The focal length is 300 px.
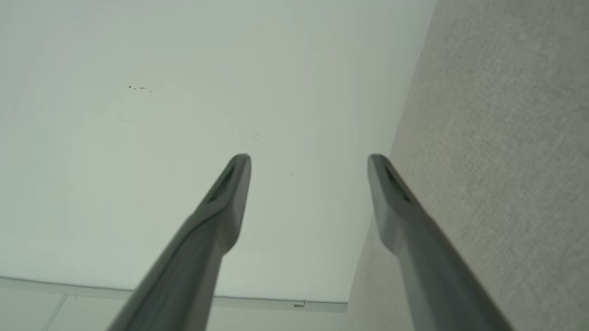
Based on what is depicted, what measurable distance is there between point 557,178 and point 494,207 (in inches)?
2.04

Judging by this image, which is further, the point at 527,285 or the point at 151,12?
the point at 151,12

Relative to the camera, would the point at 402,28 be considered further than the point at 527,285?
Yes

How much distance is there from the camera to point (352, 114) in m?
0.616

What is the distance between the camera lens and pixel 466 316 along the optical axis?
0.182 ft

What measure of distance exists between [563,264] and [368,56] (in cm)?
47.3

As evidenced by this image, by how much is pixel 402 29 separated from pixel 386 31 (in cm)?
2.9

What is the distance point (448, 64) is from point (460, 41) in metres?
0.027

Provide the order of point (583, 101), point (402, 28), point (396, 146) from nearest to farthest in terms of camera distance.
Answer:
1. point (583, 101)
2. point (396, 146)
3. point (402, 28)

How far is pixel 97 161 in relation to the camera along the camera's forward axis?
74.8 cm

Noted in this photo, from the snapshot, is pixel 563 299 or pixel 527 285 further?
pixel 527 285

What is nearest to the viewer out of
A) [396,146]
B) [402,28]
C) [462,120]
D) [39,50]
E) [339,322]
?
[462,120]

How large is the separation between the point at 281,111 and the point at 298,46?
14.2cm

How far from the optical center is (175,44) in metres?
0.566

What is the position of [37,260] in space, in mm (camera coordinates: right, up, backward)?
(-857, -318, -995)

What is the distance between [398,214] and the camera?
8.0 centimetres

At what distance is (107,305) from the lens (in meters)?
0.928

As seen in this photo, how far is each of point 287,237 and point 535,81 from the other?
76.4cm

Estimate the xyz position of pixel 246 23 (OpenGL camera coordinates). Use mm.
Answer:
(-88, 262, -529)

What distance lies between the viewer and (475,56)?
0.227 m

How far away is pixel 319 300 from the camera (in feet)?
3.450

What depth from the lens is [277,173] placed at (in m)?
0.729

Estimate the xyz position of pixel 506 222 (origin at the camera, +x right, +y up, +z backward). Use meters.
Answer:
(0.137, -0.037, -0.185)
